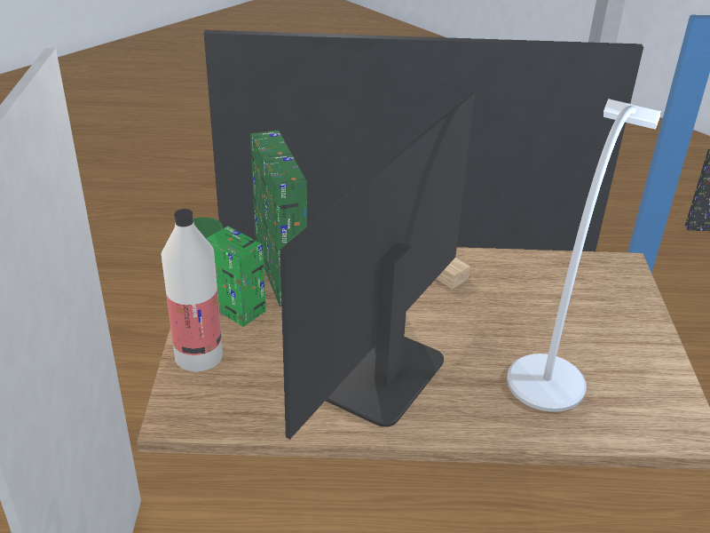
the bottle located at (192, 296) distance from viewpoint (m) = 1.45
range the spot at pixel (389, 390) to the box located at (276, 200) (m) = 0.40
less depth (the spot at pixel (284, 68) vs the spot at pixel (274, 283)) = spot at pixel (274, 283)
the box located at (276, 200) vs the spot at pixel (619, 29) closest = box located at (276, 200)
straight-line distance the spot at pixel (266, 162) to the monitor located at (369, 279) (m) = 0.38
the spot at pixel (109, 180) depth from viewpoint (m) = 3.85
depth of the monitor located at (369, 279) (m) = 1.37
